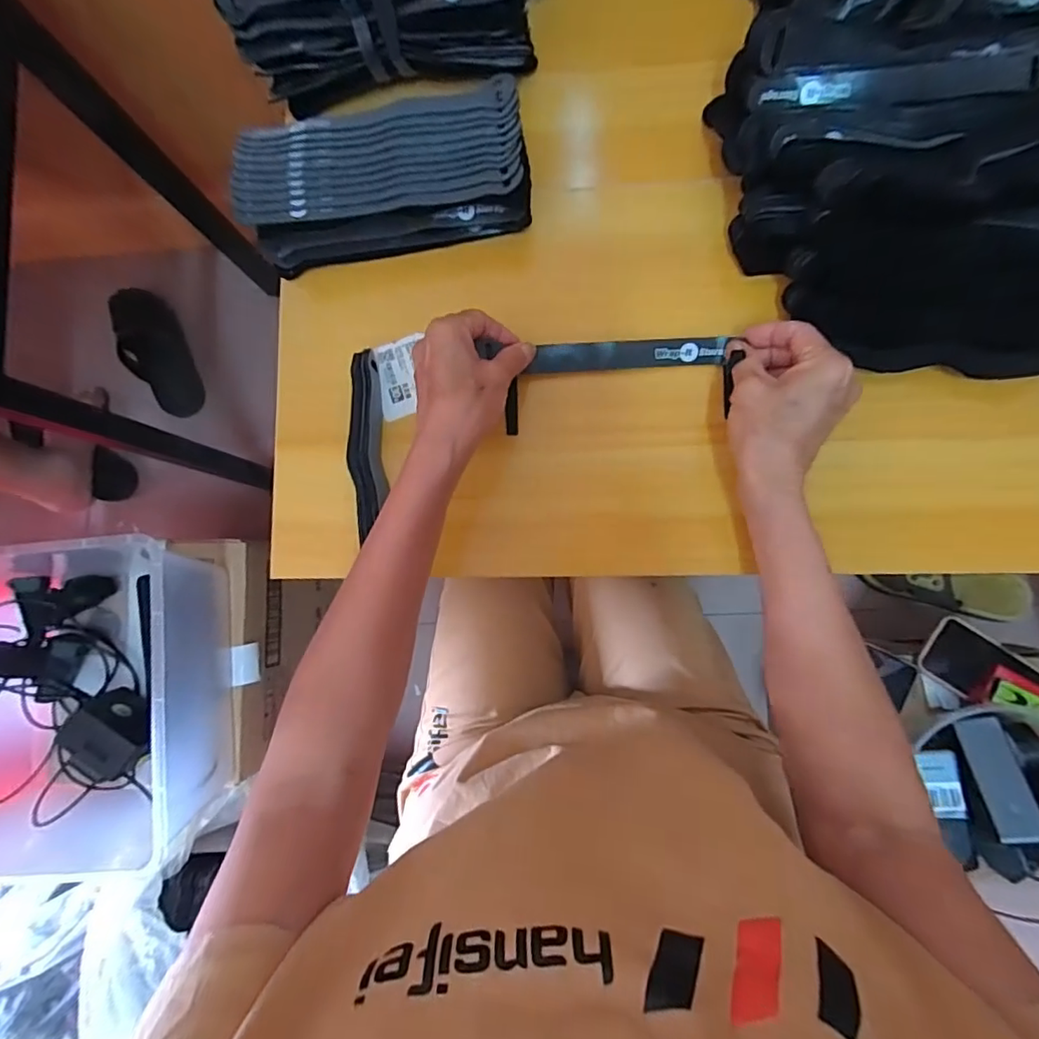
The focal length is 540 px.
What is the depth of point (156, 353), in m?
0.94
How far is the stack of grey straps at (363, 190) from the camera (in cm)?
39.8
